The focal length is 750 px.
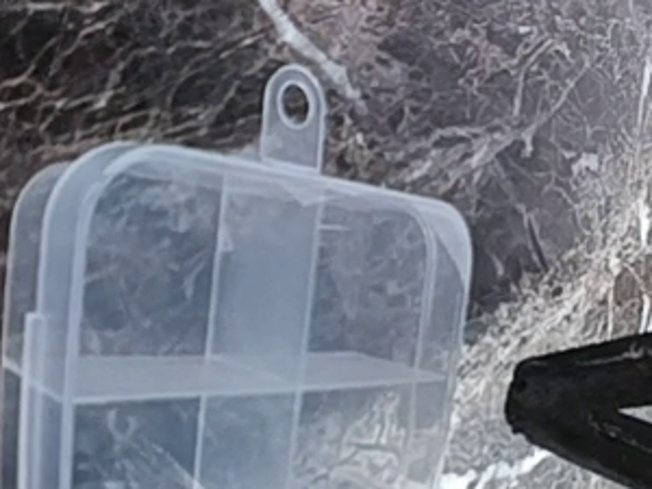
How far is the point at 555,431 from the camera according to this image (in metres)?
0.131

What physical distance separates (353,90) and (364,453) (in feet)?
0.191

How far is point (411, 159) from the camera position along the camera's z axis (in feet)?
0.440

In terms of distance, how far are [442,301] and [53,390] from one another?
0.060m

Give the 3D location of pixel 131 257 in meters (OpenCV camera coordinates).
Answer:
(-0.023, 0.001, 0.088)

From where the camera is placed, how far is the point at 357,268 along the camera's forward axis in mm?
108

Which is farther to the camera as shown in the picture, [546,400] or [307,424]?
[546,400]

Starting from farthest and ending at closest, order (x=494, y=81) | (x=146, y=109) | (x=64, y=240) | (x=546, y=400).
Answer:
(x=494, y=81) > (x=546, y=400) > (x=146, y=109) > (x=64, y=240)

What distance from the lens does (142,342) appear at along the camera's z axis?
3.54 inches

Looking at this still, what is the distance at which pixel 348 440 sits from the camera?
10.9 cm

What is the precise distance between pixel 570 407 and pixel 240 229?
0.070m

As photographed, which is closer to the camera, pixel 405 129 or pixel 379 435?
pixel 379 435

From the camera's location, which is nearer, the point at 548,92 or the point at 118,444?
the point at 118,444

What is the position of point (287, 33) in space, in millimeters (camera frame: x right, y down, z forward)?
(-6, -32, 111)

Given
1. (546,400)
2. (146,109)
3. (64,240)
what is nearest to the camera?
(64,240)

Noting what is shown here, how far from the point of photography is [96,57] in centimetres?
8.9

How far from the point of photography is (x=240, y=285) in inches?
3.86

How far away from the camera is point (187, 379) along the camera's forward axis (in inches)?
3.63

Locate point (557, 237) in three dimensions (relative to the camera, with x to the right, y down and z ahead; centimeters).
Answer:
(5.6, -0.2, 17.5)

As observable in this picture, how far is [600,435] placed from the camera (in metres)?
0.129

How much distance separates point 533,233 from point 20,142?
0.119 m

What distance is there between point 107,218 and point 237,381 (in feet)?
0.088

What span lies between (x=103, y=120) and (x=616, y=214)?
155mm
